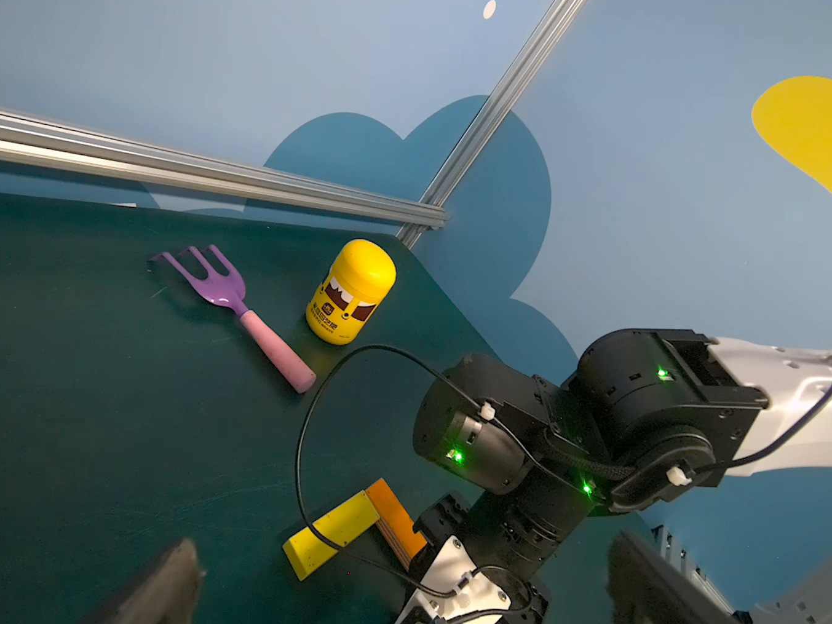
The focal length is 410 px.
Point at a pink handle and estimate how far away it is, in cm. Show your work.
Pixel: (301, 376)
Opposite edges: (245, 313), (310, 387)
Size in the image = √((310 - 245)² + (387 - 313)²) = 98 px
Actual size ≈ 9.8 cm
Distance = focal length × actual size / size in the image = 410 × 9.8 / 98 = 41.0 cm
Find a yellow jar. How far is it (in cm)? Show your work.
Pixel: (362, 273)
Opposite edges: (322, 338), (379, 247)
Size in the image = √((379 - 322)² + (338 - 247)²) = 107 px
Actual size ≈ 12.1 cm
Distance = focal length × actual size / size in the image = 410 × 12.1 / 107 = 46.4 cm
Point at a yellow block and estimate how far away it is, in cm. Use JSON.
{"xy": [342, 525], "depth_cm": 34.1}
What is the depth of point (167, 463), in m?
0.307
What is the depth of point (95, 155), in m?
0.372
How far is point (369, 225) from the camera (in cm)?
75.8
